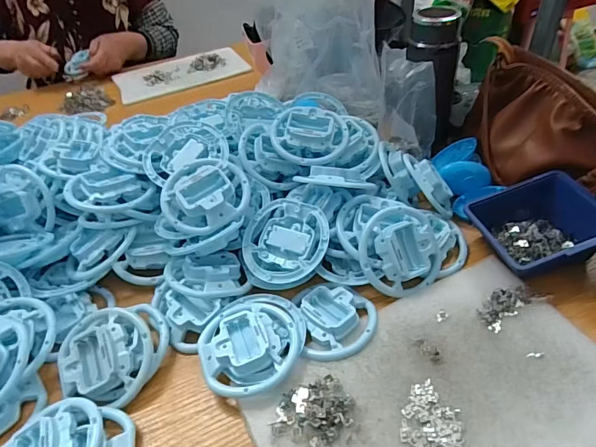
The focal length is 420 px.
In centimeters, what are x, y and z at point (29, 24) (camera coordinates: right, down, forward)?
(-67.3, -50.1, 110.5)

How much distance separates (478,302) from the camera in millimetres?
454

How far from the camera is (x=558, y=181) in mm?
510

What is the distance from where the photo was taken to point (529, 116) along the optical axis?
54.0cm

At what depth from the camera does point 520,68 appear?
21.14 inches

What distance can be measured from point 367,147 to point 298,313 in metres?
0.253

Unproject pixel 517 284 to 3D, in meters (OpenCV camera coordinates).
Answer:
(0.246, 0.069, 0.458)

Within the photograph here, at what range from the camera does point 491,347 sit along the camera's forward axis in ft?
1.362

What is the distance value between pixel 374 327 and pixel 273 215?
6.96 inches

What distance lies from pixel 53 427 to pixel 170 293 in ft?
0.523

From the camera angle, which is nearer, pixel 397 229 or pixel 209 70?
pixel 397 229

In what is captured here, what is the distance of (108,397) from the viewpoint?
0.427m

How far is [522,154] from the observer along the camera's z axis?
1.786 ft

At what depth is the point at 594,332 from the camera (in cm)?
42.7

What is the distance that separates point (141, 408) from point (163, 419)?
2.7cm

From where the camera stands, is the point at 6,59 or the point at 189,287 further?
the point at 6,59

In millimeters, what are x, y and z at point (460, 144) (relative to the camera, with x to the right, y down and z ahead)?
(243, -117, 614)

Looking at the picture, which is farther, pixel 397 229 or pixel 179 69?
pixel 179 69

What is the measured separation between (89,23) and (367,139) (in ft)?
3.106

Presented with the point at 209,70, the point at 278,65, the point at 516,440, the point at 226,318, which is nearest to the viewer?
the point at 516,440

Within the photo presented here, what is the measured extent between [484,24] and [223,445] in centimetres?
193.5

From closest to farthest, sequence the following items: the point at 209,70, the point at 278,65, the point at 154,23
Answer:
the point at 278,65
the point at 209,70
the point at 154,23

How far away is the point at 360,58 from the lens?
2.137 ft
